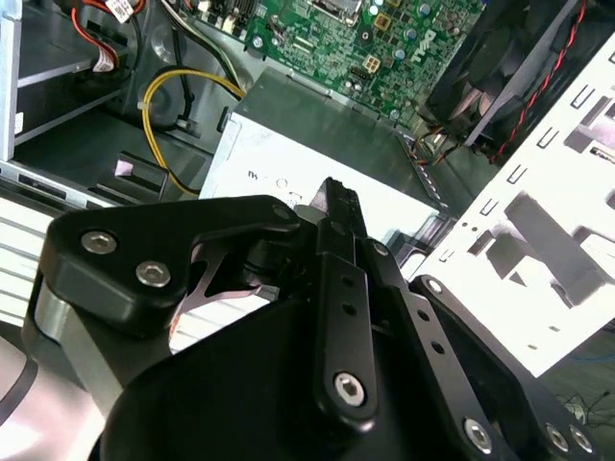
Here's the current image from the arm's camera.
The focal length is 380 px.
What's the range from the camera to the surface at <86, 139>? Round it.
Answer:
0.30 metres.
Looking at this photo, what's the depth of the surface at <461, 223>? Round it.
Answer:
0.21 metres.
Tell me the distance between the camera and the surface at <529, 265>. Round it.
Answer:
0.43 metres.
What distance separates the surface at <468, 129> from the camera? Round it.
Answer:
0.20 metres.
At what distance from the camera does the surface at <191, 284> appear? Round it.
Answer:
0.10 metres.
Quick one: depth of the surface at <44, 47>? Round it.
Answer:
0.25 metres.
